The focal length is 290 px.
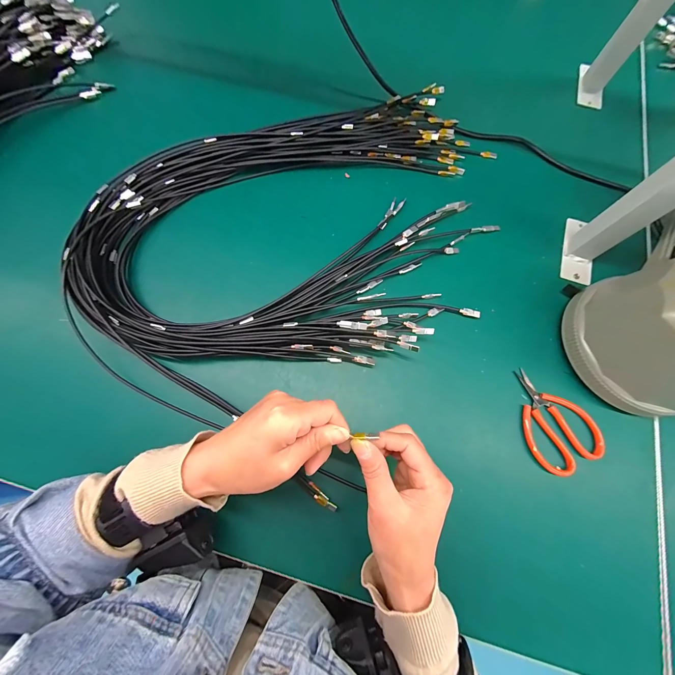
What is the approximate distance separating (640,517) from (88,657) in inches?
18.92

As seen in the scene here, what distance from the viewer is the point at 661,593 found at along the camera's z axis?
283 millimetres

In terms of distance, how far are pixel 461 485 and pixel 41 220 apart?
2.325ft

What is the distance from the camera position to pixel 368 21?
21.41 inches

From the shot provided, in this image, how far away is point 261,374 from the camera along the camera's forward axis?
0.341m

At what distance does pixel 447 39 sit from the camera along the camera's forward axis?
56.9cm

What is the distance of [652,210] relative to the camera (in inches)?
11.80

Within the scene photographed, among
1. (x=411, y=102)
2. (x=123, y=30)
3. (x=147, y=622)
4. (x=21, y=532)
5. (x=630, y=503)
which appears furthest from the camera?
(x=123, y=30)

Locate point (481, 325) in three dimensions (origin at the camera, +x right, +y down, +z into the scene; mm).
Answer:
(180, -16, 362)

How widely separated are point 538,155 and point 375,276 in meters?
0.331

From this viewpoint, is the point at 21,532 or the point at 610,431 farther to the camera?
the point at 610,431

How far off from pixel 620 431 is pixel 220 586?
442mm

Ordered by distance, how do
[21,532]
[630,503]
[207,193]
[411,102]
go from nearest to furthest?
[21,532], [630,503], [207,193], [411,102]

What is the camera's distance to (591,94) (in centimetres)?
47.5

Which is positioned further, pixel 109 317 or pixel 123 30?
pixel 123 30

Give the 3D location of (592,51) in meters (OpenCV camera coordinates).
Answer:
(0.439, -0.493, 0.500)

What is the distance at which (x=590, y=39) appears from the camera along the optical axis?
0.510 m

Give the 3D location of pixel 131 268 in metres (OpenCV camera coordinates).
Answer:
(-0.269, -0.091, 0.378)

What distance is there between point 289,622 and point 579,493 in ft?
1.037

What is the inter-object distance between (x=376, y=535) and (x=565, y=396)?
28.4 centimetres

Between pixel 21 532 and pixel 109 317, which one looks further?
pixel 109 317

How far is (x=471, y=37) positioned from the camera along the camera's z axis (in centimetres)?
56.7

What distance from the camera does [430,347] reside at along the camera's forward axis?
353 mm
